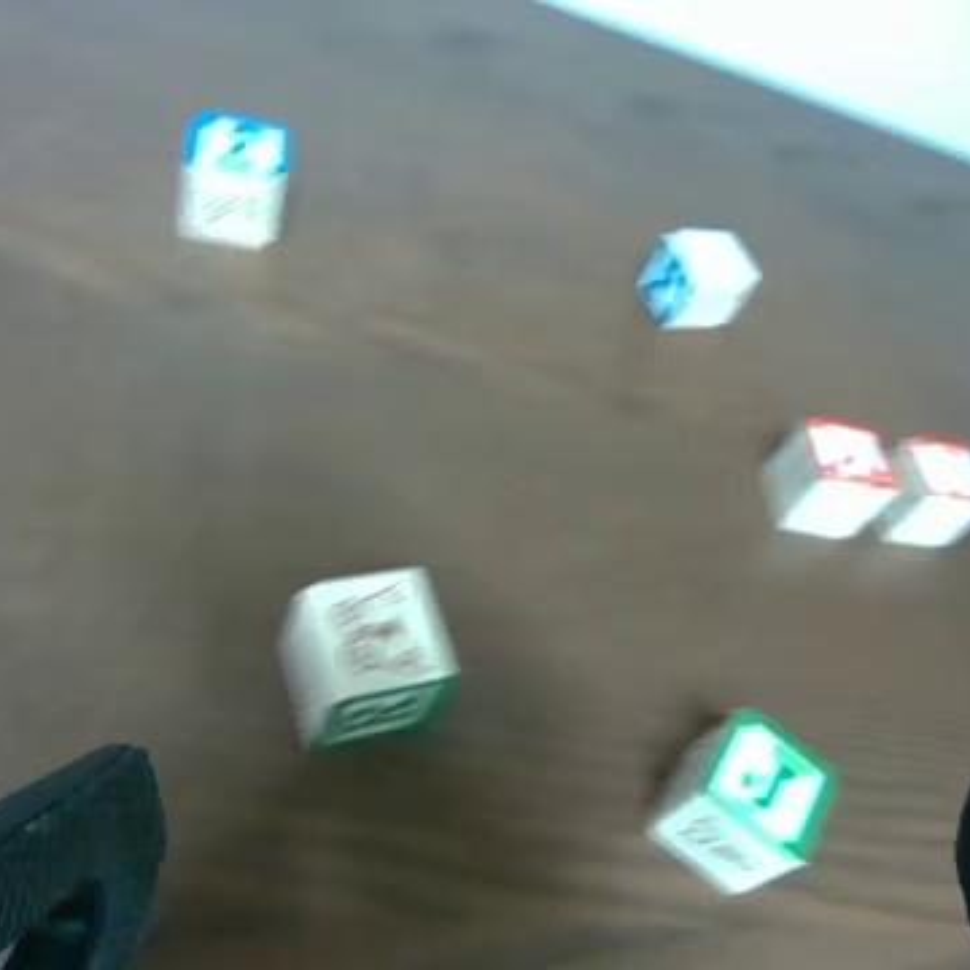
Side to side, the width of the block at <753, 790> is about 3.9 centimeters.
